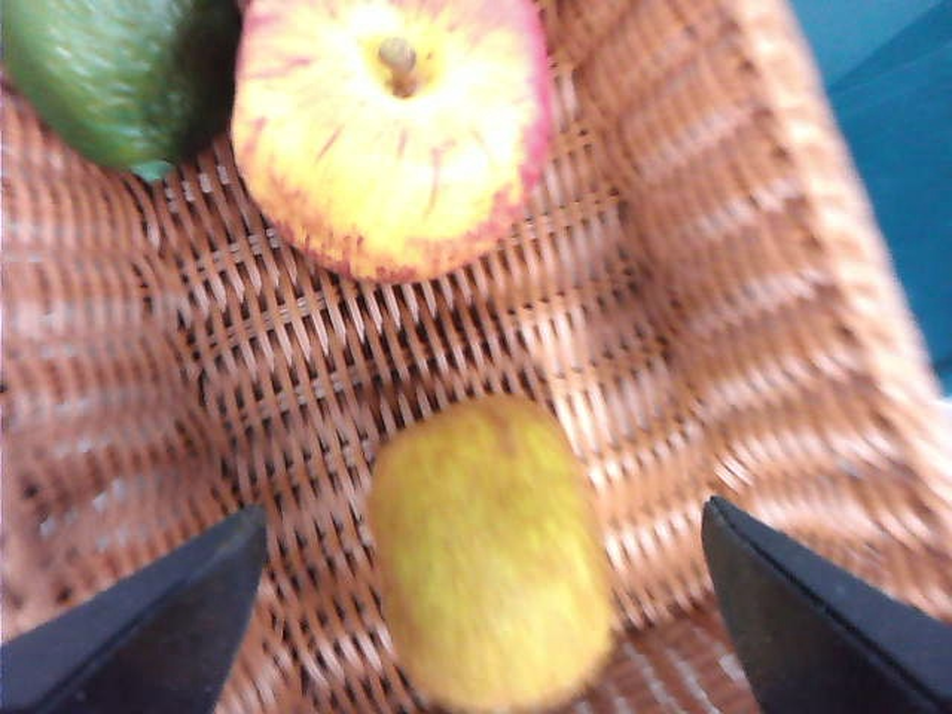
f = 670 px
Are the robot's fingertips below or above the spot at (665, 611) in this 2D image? Above.
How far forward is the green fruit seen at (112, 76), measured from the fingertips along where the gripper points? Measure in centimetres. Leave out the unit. 5.6
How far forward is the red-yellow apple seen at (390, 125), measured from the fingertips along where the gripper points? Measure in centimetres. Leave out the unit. 3.0
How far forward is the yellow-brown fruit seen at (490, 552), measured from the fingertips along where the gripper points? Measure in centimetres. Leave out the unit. 0.9
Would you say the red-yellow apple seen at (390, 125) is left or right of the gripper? left
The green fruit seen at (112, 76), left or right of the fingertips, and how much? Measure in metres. left: 0.083
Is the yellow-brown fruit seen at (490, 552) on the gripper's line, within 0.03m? Yes.
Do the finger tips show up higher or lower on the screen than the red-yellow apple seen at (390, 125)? Lower.
